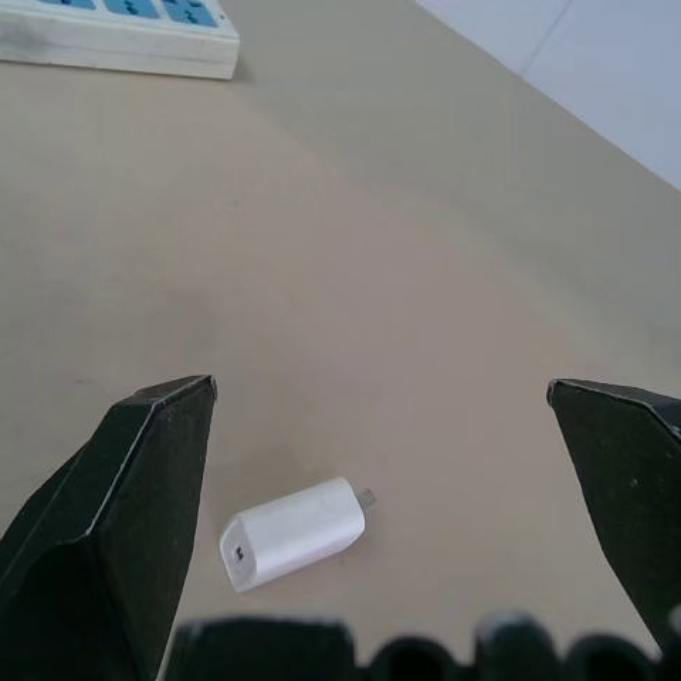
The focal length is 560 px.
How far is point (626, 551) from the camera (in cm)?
7.9
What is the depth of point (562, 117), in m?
0.73
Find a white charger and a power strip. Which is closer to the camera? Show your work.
White charger: at (301, 528), depth ≈ 20.6 cm
Power strip: at (156, 36), depth ≈ 36.7 cm
Comparison: 20.6 < 36.7
Closer to the camera: white charger
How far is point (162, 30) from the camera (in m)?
0.37
